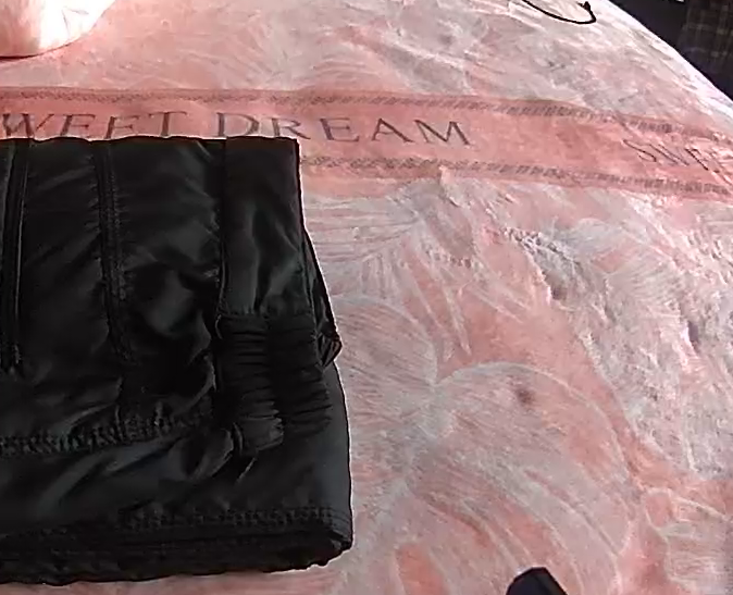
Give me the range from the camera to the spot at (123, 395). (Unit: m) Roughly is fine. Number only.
0.23

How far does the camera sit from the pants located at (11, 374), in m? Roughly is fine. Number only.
0.22

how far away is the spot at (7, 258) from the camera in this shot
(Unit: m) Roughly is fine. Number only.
0.25

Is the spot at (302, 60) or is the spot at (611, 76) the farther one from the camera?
spot at (611, 76)

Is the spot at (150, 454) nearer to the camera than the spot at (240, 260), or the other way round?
spot at (150, 454)

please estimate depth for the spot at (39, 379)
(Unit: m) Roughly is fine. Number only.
0.23

